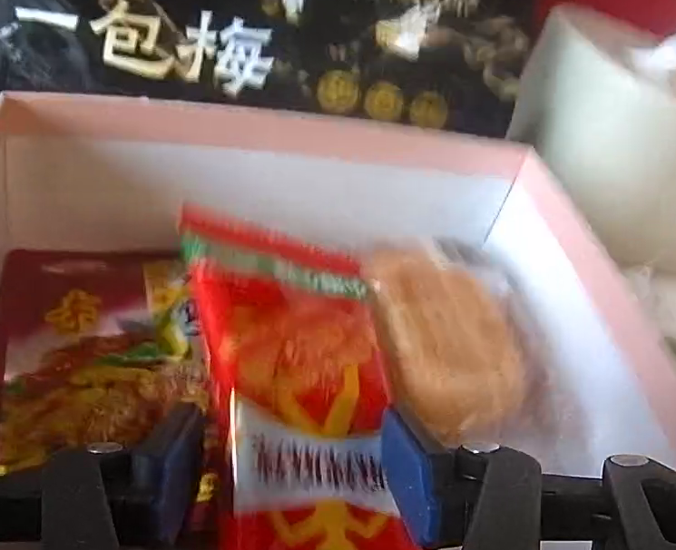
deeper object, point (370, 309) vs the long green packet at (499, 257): Not in the image
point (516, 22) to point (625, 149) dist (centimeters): 8
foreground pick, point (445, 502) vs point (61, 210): point (445, 502)
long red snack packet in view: Yes
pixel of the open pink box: (251, 127)
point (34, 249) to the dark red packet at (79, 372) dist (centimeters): 7
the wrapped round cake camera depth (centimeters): 21
